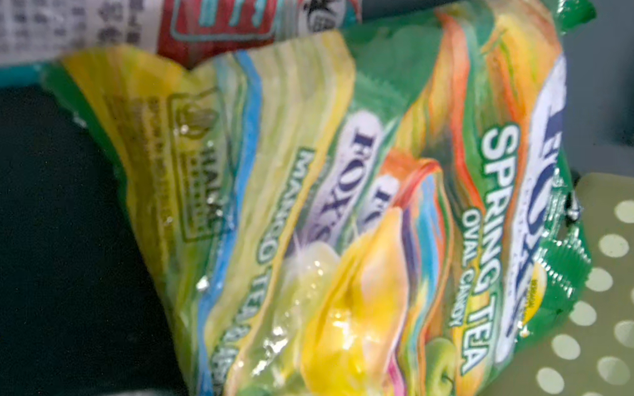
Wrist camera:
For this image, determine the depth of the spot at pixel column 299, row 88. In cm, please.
7.1
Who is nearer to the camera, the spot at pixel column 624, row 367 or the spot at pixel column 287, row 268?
spot at pixel column 287, row 268
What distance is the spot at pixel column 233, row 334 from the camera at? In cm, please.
8.0
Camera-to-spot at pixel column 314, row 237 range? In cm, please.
8.5
